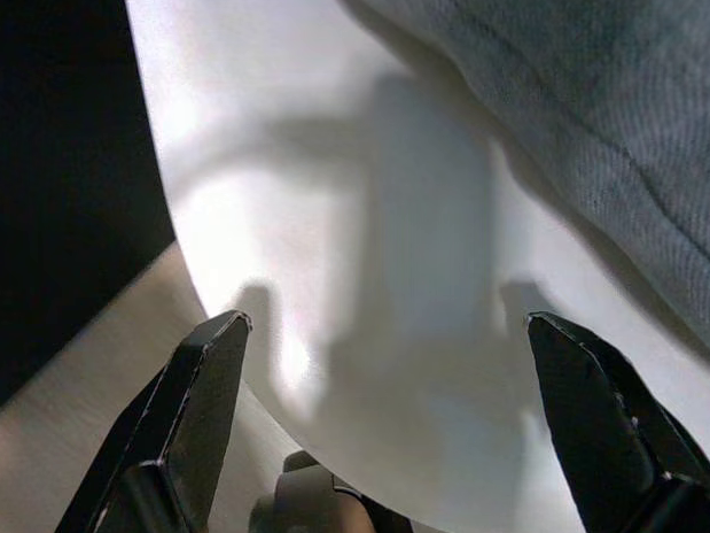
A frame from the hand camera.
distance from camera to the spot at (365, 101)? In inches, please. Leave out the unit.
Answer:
5.3
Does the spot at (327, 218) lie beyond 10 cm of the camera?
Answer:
Yes.
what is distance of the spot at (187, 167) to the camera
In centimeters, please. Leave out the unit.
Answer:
14.7
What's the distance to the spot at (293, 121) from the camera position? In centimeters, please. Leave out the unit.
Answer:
14.2
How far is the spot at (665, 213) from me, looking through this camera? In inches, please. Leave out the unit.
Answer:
3.1
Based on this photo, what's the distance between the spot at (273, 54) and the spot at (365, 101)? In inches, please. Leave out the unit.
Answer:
1.3
